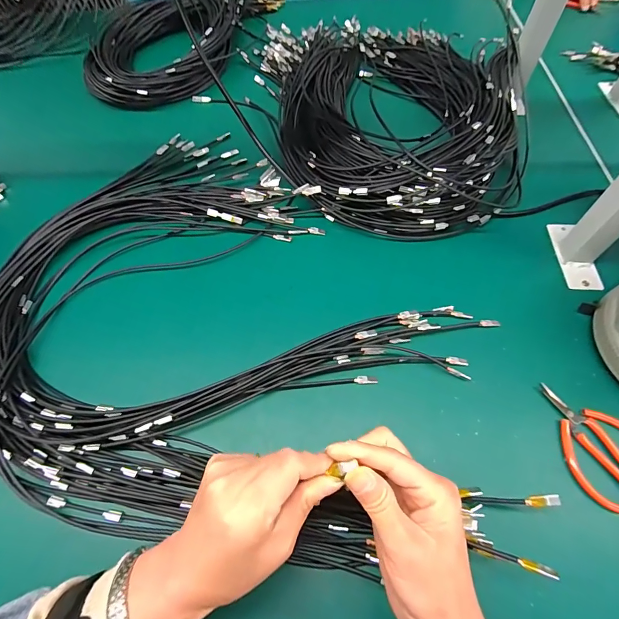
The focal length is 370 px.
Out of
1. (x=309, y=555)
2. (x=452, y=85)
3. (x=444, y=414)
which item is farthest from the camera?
(x=452, y=85)

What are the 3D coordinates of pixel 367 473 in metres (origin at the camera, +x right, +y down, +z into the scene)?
(0.035, 0.099, 0.228)

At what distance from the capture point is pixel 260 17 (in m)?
0.83

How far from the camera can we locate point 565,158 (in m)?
0.54

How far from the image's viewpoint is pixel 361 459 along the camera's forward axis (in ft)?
0.76

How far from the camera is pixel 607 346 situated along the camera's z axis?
386 millimetres

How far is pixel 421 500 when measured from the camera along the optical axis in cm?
23.5

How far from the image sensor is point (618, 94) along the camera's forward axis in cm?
60.9

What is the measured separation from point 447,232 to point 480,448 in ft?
0.85

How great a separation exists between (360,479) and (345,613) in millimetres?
157

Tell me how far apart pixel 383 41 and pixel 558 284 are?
1.911 feet

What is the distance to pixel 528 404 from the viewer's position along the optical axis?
37.7cm

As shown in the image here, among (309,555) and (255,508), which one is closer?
(255,508)

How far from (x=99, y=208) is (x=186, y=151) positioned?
17.0cm

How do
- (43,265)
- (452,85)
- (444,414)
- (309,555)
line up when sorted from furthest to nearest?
(452,85)
(43,265)
(444,414)
(309,555)

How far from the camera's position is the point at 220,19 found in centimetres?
70.0

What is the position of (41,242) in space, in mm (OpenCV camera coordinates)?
(-356, -90, 483)

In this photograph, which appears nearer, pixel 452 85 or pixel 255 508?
pixel 255 508

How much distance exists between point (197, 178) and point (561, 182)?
516mm

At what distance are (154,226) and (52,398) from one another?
0.814 feet

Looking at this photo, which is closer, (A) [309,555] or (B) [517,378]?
(A) [309,555]

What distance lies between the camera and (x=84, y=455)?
1.187 ft

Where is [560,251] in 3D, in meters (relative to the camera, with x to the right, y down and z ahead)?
(0.309, -0.073, 0.462)
